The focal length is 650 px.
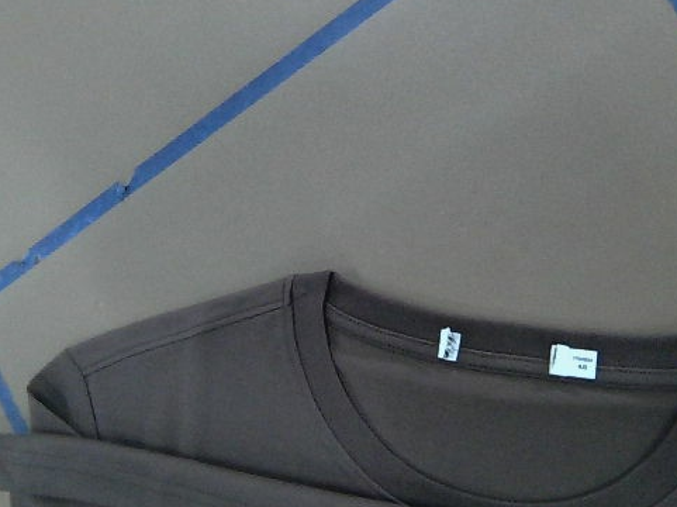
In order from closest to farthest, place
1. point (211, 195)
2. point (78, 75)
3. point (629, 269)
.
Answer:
point (629, 269)
point (211, 195)
point (78, 75)

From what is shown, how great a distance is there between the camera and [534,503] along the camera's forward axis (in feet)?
0.94

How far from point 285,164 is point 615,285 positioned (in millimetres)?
162

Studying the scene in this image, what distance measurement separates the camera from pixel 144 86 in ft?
1.12

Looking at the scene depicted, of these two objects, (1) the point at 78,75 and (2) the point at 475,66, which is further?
(1) the point at 78,75

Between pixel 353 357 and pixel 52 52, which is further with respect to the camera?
pixel 52 52

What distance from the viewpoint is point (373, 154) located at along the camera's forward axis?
12.03 inches

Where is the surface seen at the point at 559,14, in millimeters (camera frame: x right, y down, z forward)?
(97, -104, 282)

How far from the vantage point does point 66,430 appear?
354 millimetres

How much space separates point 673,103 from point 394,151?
0.395 ft

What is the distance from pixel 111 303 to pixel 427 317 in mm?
167

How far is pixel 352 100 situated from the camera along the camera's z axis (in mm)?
309

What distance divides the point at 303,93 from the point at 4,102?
0.572 feet

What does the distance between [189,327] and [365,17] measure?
174 millimetres

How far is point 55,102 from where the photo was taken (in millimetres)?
356

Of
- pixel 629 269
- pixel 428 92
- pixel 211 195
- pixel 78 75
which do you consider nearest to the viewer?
pixel 629 269

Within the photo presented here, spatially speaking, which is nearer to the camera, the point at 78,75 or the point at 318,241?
the point at 318,241

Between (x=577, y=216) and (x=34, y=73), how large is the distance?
292 mm

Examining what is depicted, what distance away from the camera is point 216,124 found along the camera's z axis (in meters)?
0.33

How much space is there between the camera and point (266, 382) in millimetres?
320

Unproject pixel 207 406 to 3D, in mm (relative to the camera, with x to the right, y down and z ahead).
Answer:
(-66, 77, 330)

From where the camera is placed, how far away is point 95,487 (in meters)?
0.35

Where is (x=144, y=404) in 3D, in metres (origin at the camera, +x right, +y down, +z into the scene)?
(-0.100, 0.078, 0.340)
